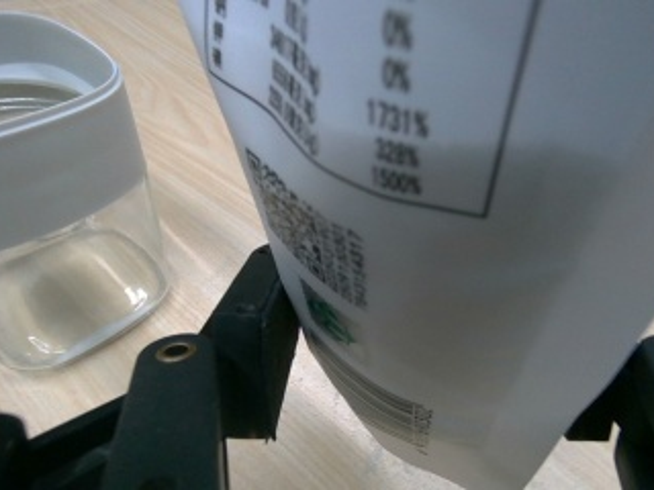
At what distance from the camera does the spot at <199, 299> appear?
210 millimetres.
Which is at a greater distance from the camera, the spot at <628, 27> or the spot at <203, 378>?
The spot at <203, 378>.
Check if the spot at <70, 227> is closer to camera than the spot at <62, 313>.
Yes.
What depth does the camera see the spot at <242, 405> at?
77 millimetres.
From where this photo was taken, how far away is the spot at <193, 374>?
64 millimetres.
For the log: distance between the spot at <70, 227> and the spot at <193, 374>?
104 millimetres.
distance from the spot at <199, 299> to the spot at <242, 405>?
141 millimetres.
